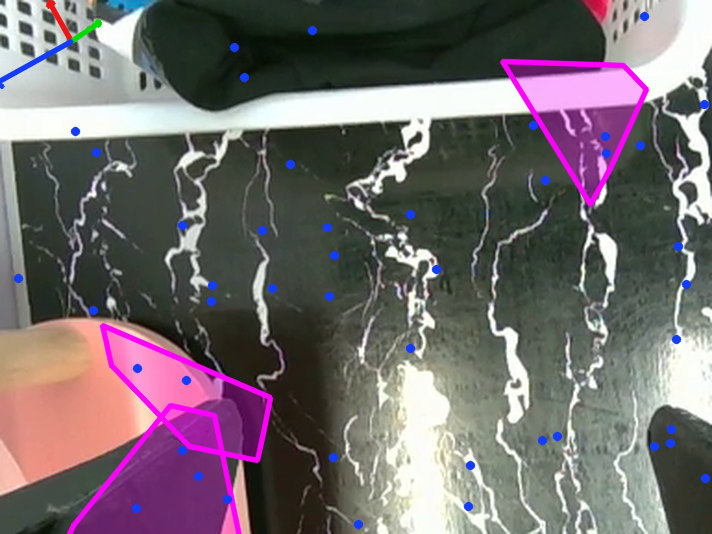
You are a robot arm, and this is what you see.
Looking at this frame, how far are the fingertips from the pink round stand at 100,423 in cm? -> The pink round stand at 100,423 is located 32.1 cm from the end effector's fingertips.
